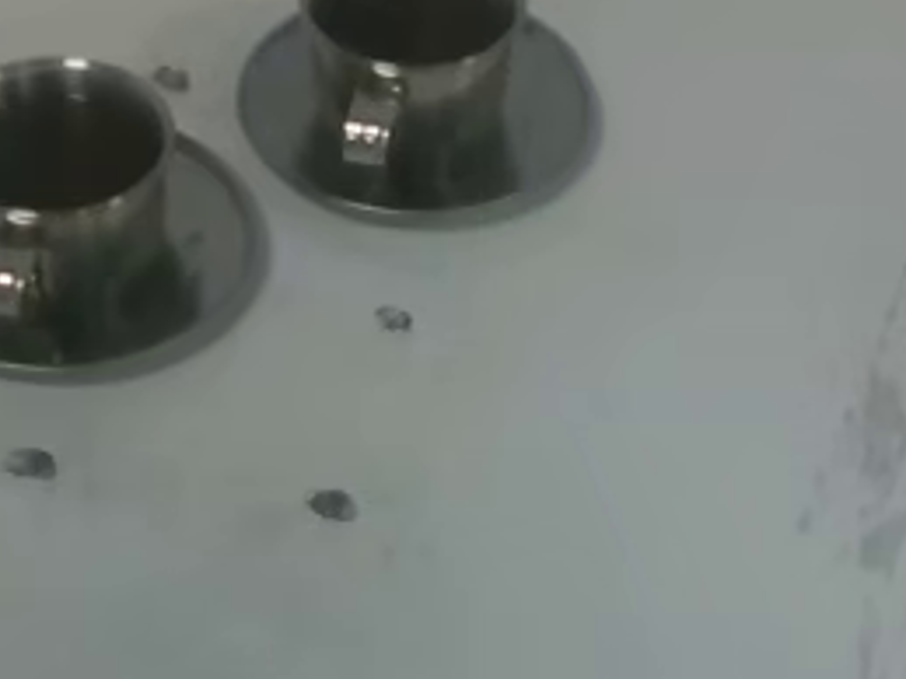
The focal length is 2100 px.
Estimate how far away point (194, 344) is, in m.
0.505
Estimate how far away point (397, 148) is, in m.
0.531
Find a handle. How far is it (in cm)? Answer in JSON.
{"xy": [369, 120], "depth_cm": 52.9}
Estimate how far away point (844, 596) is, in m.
0.457
